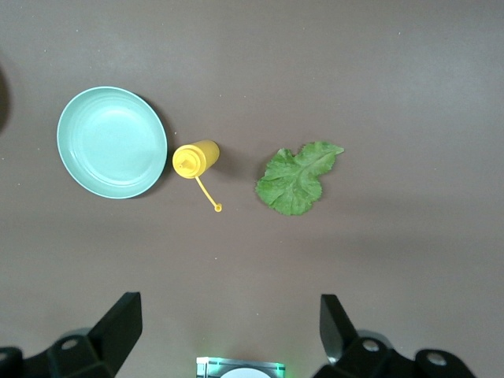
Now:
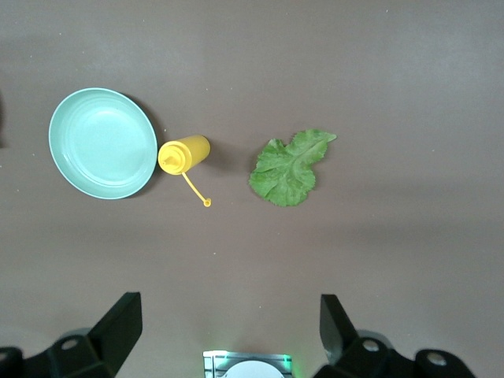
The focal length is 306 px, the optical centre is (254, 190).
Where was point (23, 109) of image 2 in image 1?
[31, 103]
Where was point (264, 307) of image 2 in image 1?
[262, 314]
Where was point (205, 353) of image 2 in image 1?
[198, 359]
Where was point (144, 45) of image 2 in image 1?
[161, 48]
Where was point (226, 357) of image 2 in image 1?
[219, 364]
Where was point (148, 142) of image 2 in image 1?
[157, 144]
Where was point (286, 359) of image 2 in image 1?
[279, 368]
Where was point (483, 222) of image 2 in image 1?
[478, 240]
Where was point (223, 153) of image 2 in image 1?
[231, 160]
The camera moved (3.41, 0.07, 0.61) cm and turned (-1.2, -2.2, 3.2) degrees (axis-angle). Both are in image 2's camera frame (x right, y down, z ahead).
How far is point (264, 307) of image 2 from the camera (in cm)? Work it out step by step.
In image 1: (262, 314)
Lens distortion: small
Corrected for the turn = (262, 314) rotated by (1.2, 2.2, -3.2) degrees = (280, 306)
Parallax in x = 280 - 264 = 16 px
Pixels from centre = 280 - 254 = 26 px
Depth = (focal length * move right - pixels from centre * move ahead) / parallax = (306 * 3.41 - 26 * 0.61) / 16 = (1043.46 - 15.86) / 16 = 1027.6 / 16 = 64.2 cm
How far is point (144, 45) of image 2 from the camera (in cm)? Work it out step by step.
In image 1: (161, 48)
Lens distortion: small
Corrected for the turn = (161, 48) rotated by (1.2, 2.2, -3.2) degrees = (165, 47)
Parallax in x = 165 - 144 = 21 px
Pixels from centre = 165 - 254 = -89 px
Depth = (focal length * move right - pixels from centre * move ahead) / parallax = (306 * 3.41 - (-89) * 0.61) / 21 = (1043.46 - (-54.29)) / 21 = 1097.75 / 21 = 52.3 cm
